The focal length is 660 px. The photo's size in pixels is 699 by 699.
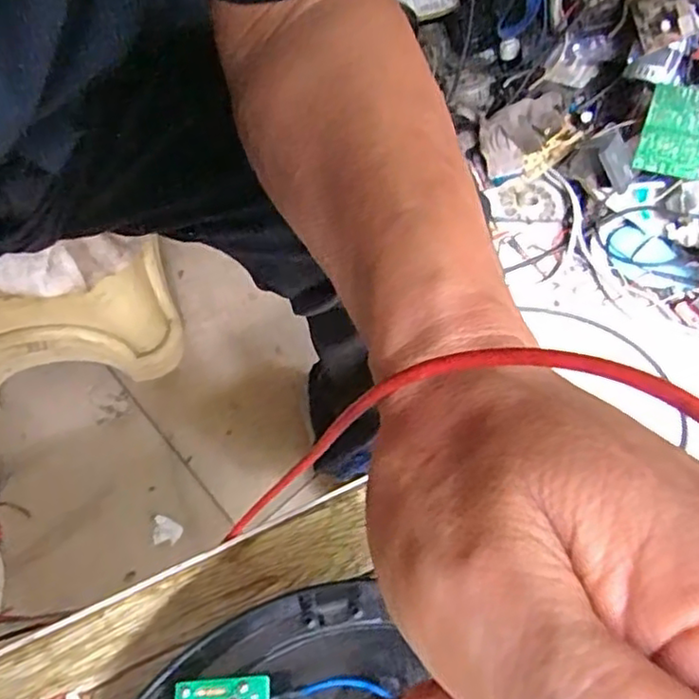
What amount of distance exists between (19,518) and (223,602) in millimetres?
567

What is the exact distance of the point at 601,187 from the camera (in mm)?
943

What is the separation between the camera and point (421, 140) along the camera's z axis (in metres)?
0.23

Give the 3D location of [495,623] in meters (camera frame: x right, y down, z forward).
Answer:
(0.021, 0.039, 0.097)

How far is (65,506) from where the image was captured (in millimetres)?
776

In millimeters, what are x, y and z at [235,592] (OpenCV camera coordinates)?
(-50, 107, 304)

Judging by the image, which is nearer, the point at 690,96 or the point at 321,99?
the point at 321,99

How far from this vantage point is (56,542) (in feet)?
2.47

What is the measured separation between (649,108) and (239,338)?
65.6 cm

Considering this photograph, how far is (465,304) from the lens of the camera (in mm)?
168

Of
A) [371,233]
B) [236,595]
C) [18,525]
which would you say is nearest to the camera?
[371,233]

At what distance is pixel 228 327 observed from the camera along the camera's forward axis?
0.91 meters

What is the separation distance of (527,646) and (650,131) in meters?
0.95

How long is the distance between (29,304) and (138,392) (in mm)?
191

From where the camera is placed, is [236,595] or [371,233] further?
[236,595]

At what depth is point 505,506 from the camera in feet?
0.35

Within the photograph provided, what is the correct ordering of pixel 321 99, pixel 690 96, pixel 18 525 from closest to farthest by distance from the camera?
pixel 321 99 → pixel 18 525 → pixel 690 96

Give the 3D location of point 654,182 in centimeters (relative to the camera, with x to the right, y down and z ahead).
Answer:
(44.6, -24.4, 91.9)

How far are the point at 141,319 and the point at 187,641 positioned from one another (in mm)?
559

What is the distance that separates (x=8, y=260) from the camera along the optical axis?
60.0cm

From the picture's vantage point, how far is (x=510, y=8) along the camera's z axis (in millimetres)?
938
